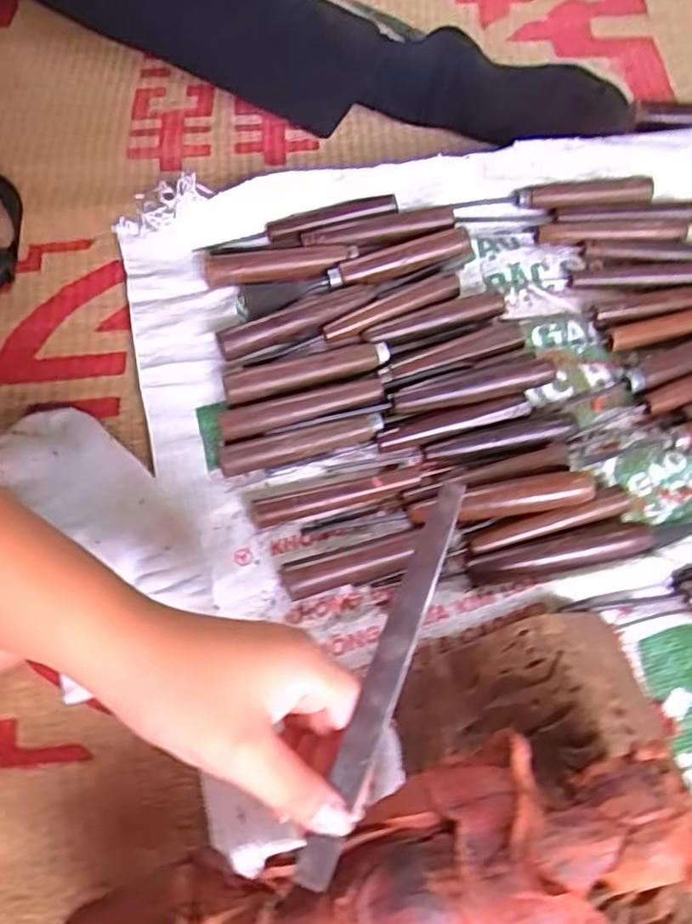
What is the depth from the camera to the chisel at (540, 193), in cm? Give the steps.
Opposite edges: (451, 205), (653, 187)
Real size across the line of sight: about 16.0 cm
Size in the image = sqrt((653 - 451)^2 + (205 - 187)^2) = 203 px
Focal length: about 650 px
Distance from the camera = focal length * real size / size in the image = 650 * 16.0 / 203 = 51.2 cm
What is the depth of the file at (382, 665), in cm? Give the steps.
Opposite edges: (458, 480), (307, 888)
Real size across the line of sight: about 16.7 cm
Size in the image = sqrt((458 - 307)^2 + (888 - 480)^2) = 435 px
Distance from the camera = focal length * real size / size in the image = 650 * 16.7 / 435 = 25.0 cm
